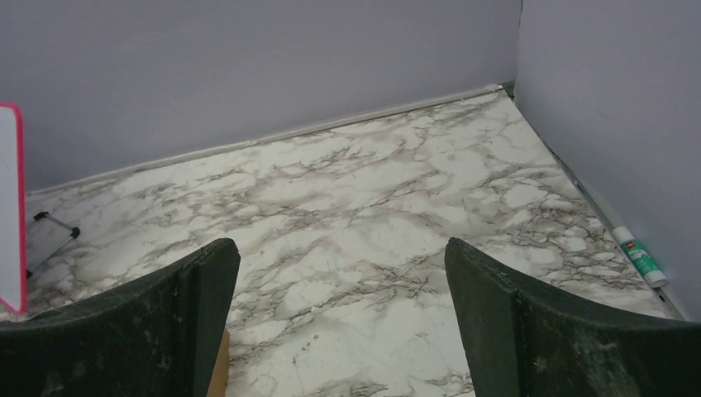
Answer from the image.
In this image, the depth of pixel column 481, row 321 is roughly 11 centimetres.
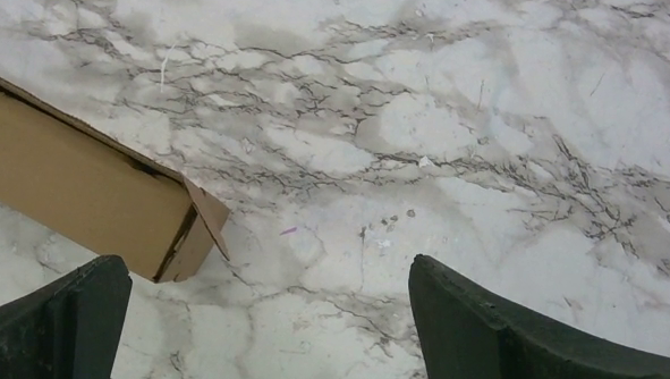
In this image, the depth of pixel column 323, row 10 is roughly 36 centimetres.
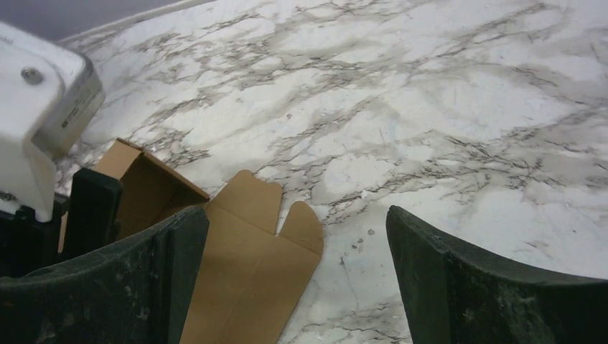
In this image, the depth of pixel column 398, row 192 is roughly 28 centimetres.
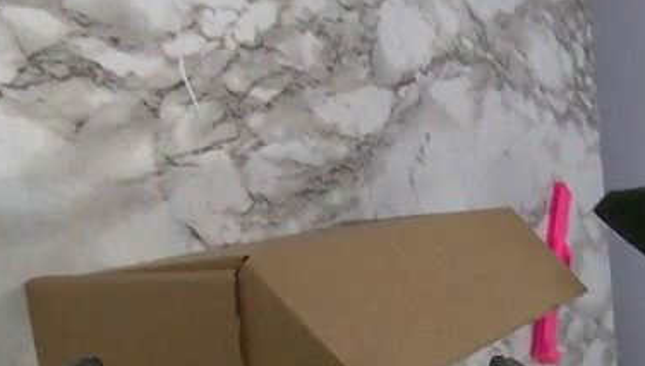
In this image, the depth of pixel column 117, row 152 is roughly 27 centimetres.
